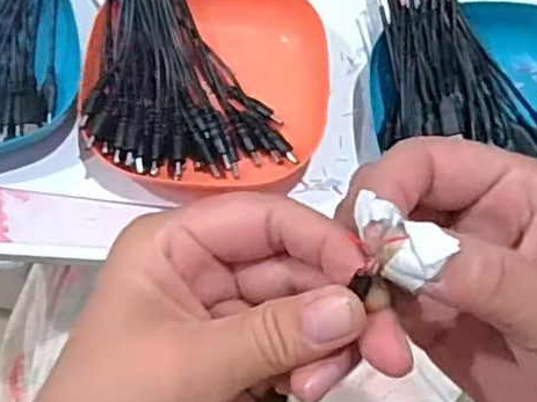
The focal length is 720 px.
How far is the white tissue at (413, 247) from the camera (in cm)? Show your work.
Opposite edges: (355, 199), (458, 252)
Real span ~ 3.2 cm
Span in pixels = sqrt((458 - 355)**2 + (252 - 199)**2) = 116 px
Depth = focal length * real span / span in pixels = 720 * 3.2 / 116 = 19.9 cm
